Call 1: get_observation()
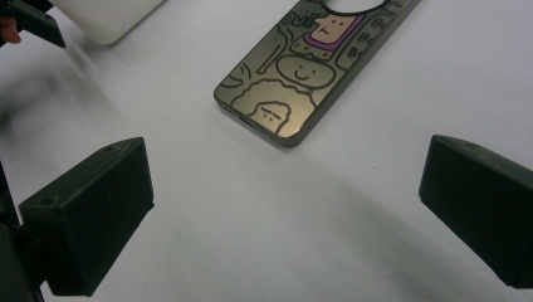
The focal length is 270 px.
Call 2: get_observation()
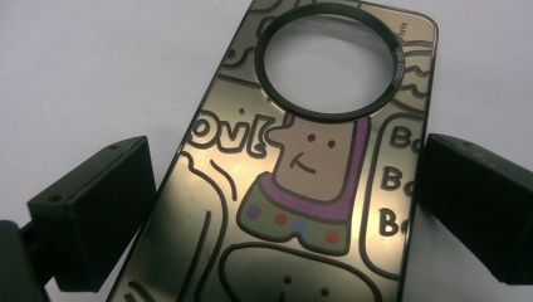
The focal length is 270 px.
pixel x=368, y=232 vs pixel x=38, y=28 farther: pixel x=38, y=28
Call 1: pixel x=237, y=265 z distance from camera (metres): 0.145
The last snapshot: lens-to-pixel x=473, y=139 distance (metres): 0.098
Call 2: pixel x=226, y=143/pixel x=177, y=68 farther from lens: pixel x=177, y=68
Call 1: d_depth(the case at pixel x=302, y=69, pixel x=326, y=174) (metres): 0.028
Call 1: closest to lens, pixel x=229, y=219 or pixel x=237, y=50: pixel x=229, y=219
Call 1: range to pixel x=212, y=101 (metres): 0.210
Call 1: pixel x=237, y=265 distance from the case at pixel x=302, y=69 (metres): 0.126
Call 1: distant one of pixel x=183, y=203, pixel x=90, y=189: pixel x=183, y=203
